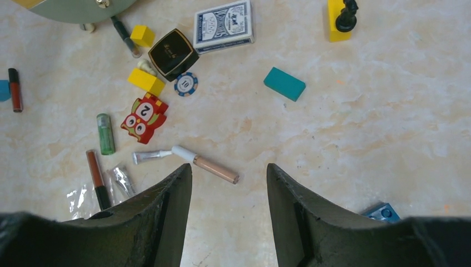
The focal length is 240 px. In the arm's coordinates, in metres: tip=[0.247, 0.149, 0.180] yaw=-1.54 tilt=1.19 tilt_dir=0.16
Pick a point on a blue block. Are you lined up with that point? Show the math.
Blue block: at (283, 83)
Where the gripper would land if it went straight down: (272, 188)
Error right in the image: about 0.023 m
Error up in the image: about 0.133 m
Image right, in the arm's axes = (cos(yaw), sin(yaw)) = (cos(-1.54), sin(-1.54)) = (0.031, -1.000)
Image up, in the arm's axes = (-sin(yaw), cos(yaw)) = (1.000, 0.031)
Move = error right * image right + error up * image up = 0.023 * (0.031, -1.000) + 0.133 * (1.000, 0.031) = (0.134, -0.019) m
Target = tip + move = (0.247, 0.149) + (0.134, -0.019) = (0.381, 0.130) m
Distance to move = sqrt(0.134^2 + (-0.019)^2) = 0.135 m
Lined up (within 0.02 m)? 0.135 >= 0.02, so no
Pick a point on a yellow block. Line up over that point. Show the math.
Yellow block: at (141, 79)
Where the gripper would land if it went straight down: (272, 188)
Error right in the image: about -0.190 m
Error up in the image: about 0.168 m
Image right, in the arm's axes = (cos(yaw), sin(yaw)) = (cos(-1.54), sin(-1.54)) = (0.031, -1.000)
Image up, in the arm's axes = (-sin(yaw), cos(yaw)) = (1.000, 0.031)
Move = error right * image right + error up * image up = -0.190 * (0.031, -1.000) + 0.168 * (1.000, 0.031) = (0.162, 0.195) m
Target = tip + move = (0.247, 0.149) + (0.162, 0.195) = (0.409, 0.344) m
Distance to move = sqrt(0.162^2 + 0.195^2) = 0.254 m
Lined up to begin with (within 0.02 m)? 0.254 >= 0.02, so no
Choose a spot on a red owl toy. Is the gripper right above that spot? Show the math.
Red owl toy: at (146, 119)
Where the gripper would land if it went straight down: (272, 188)
Error right in the image: about -0.180 m
Error up in the image: about 0.104 m
Image right, in the arm's axes = (cos(yaw), sin(yaw)) = (cos(-1.54), sin(-1.54)) = (0.031, -1.000)
Image up, in the arm's axes = (-sin(yaw), cos(yaw)) = (1.000, 0.031)
Move = error right * image right + error up * image up = -0.180 * (0.031, -1.000) + 0.104 * (1.000, 0.031) = (0.098, 0.183) m
Target = tip + move = (0.247, 0.149) + (0.098, 0.183) = (0.345, 0.332) m
Distance to move = sqrt(0.098^2 + 0.183^2) = 0.208 m
Lined up (within 0.02 m)? 0.208 >= 0.02, so no
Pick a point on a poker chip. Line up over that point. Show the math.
Poker chip: at (185, 86)
Where the gripper would land if it went straight down: (272, 188)
Error right in the image: about -0.124 m
Error up in the image: about 0.156 m
Image right, in the arm's axes = (cos(yaw), sin(yaw)) = (cos(-1.54), sin(-1.54)) = (0.031, -1.000)
Image up, in the arm's axes = (-sin(yaw), cos(yaw)) = (1.000, 0.031)
Move = error right * image right + error up * image up = -0.124 * (0.031, -1.000) + 0.156 * (1.000, 0.031) = (0.152, 0.129) m
Target = tip + move = (0.247, 0.149) + (0.152, 0.129) = (0.399, 0.278) m
Distance to move = sqrt(0.152^2 + 0.129^2) = 0.199 m
Lined up to begin with (within 0.02 m)? 0.199 >= 0.02, so no
